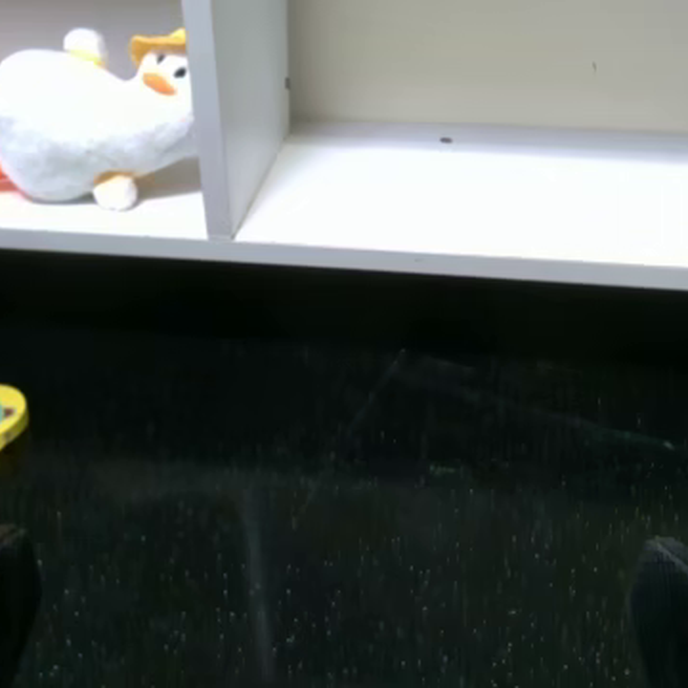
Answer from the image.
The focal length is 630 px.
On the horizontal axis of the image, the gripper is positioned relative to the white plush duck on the right.
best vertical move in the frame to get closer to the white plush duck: up
